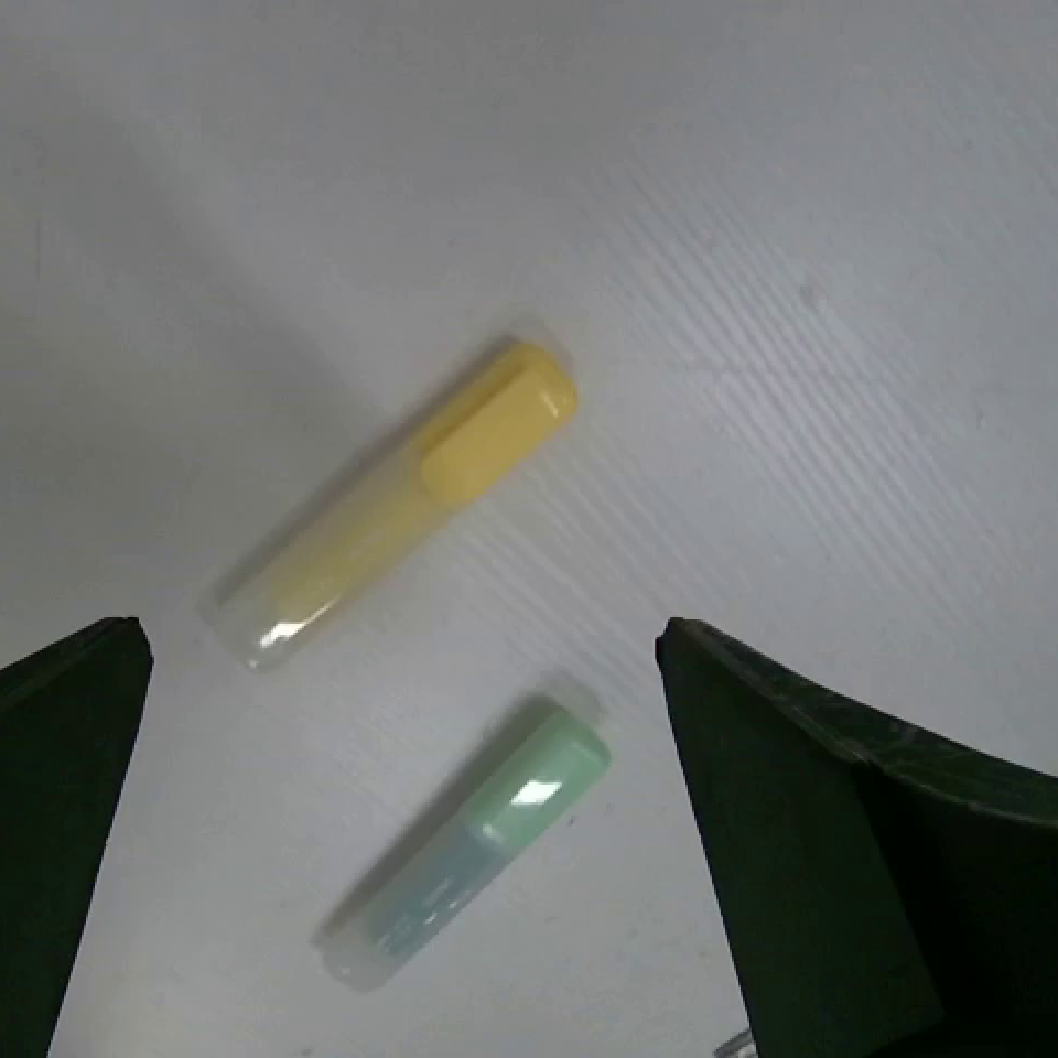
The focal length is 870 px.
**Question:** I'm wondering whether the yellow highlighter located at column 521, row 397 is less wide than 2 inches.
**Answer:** yes

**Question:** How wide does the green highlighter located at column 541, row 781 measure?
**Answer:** 1 inch

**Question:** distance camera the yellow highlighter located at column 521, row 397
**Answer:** 9 inches

